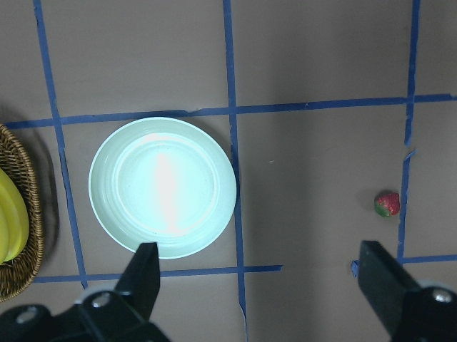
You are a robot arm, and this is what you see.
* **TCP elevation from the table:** 12.2 inches
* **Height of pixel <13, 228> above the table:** 1.9 inches
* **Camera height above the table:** 18.0 inches
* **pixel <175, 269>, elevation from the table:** 0.0 inches
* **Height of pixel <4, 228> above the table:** 2.5 inches
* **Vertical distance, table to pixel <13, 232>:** 1.8 inches
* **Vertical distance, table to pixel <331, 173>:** 0.0 inches
